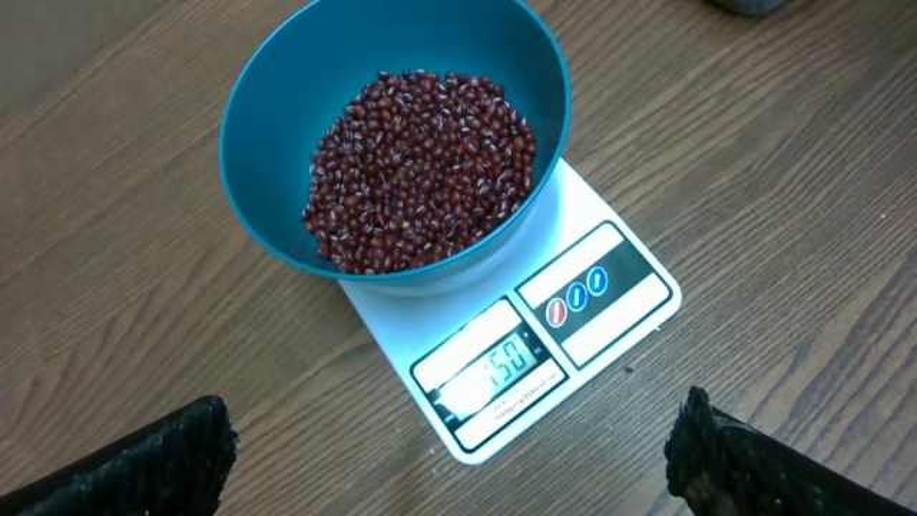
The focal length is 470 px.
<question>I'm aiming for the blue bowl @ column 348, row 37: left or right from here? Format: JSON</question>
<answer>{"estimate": "left"}</answer>
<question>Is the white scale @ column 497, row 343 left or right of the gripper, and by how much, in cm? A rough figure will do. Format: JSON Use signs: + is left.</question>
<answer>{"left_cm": -2}</answer>
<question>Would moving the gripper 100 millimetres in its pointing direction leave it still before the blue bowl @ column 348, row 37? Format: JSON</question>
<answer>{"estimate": true}</answer>
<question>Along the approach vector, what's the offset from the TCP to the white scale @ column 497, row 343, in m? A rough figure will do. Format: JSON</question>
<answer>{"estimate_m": 0.14}</answer>
